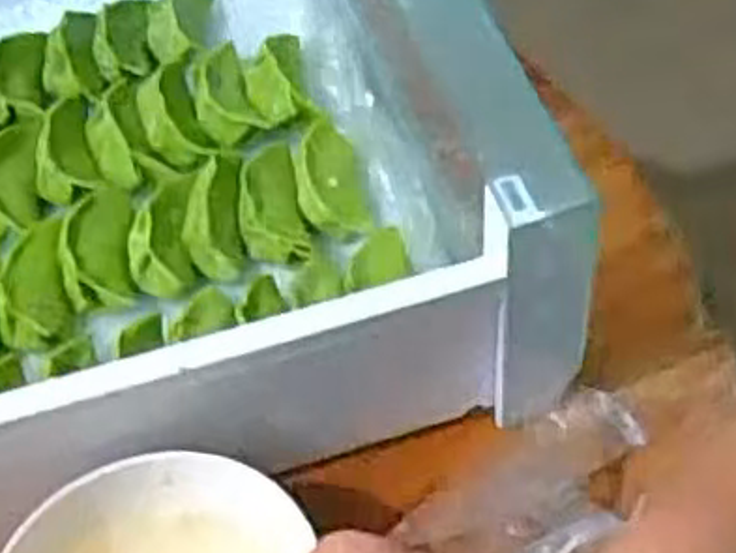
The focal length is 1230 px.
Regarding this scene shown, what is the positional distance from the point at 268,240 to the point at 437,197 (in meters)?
0.081

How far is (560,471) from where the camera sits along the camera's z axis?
0.509 metres

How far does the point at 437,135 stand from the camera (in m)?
0.557

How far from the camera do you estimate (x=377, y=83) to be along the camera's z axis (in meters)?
0.608

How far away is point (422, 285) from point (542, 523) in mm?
118

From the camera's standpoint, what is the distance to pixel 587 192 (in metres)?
0.429

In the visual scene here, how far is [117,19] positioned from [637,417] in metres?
0.371

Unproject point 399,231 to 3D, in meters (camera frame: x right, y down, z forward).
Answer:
(0.015, -0.021, 0.562)

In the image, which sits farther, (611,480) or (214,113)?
(214,113)

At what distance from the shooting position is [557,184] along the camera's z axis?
430mm

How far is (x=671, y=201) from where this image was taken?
1350 millimetres

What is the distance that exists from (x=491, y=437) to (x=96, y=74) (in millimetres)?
288

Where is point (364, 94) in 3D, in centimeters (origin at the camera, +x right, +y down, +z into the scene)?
(-0.2, -9.1, 61.4)

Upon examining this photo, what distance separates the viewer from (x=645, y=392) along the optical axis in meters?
0.523

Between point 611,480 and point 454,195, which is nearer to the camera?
point 611,480

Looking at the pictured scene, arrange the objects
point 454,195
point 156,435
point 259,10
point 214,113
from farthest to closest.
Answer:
point 259,10, point 214,113, point 454,195, point 156,435

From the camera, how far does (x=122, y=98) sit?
62.5cm

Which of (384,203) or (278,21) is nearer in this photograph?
(384,203)

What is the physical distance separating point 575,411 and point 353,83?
20.5cm

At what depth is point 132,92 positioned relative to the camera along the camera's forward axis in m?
0.629

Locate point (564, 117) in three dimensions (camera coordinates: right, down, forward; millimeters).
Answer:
(103, -84, 640)

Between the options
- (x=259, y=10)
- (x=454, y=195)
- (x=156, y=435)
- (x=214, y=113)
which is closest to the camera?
(x=156, y=435)

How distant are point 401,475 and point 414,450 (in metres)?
0.013
